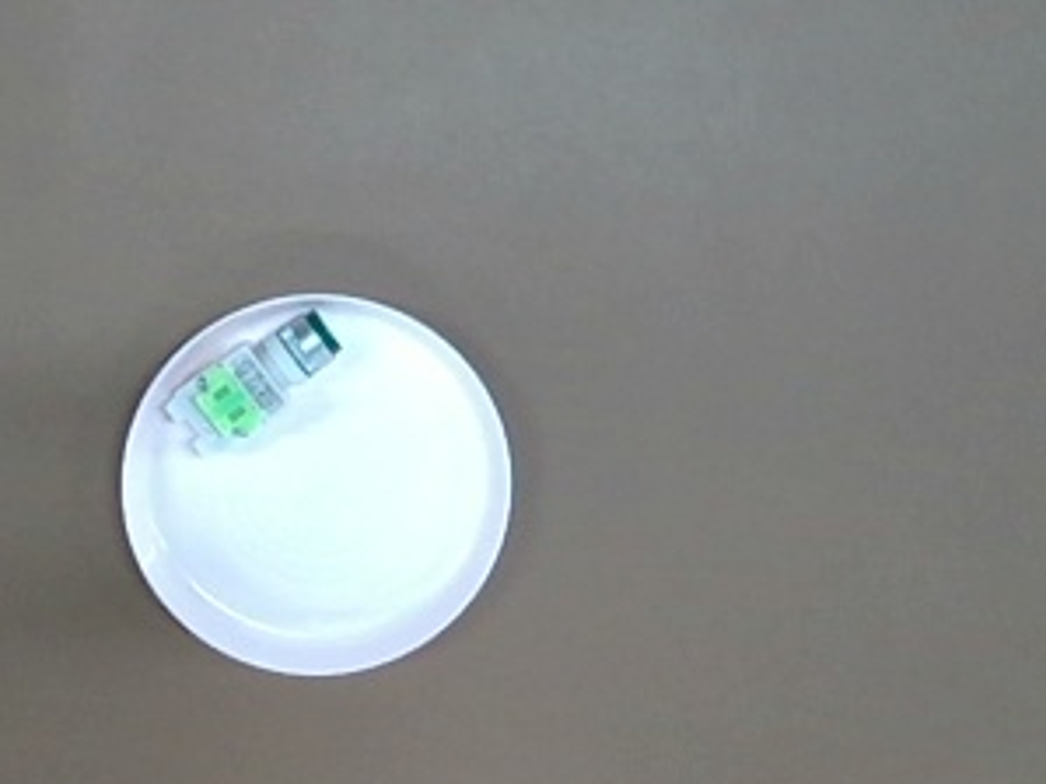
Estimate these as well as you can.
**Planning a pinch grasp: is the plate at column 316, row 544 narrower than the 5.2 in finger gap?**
No.

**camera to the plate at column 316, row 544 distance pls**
It's 26 in away.

